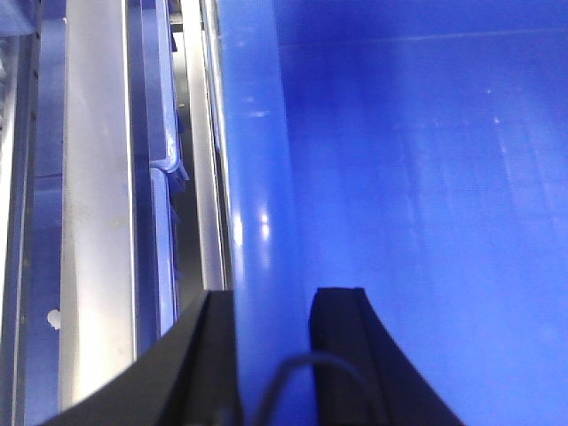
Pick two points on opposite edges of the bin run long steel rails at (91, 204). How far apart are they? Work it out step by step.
Physical span ≈ 3.7 cm
Edge pixels: (64, 204), (131, 204)
Apparent span = 131 - 64 = 67 px
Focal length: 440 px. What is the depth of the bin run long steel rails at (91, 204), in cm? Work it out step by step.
Distance = focal length × physical span / apparent span = 440 × 3.7 / 67 = 24.3 cm
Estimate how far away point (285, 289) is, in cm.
8.2
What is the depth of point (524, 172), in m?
0.28
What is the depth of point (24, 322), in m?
0.27
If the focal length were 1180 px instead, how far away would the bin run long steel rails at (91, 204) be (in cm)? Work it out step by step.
Distance = focal length × physical span / apparent span = 1180 × 3.7 / 67 = 65.2 cm
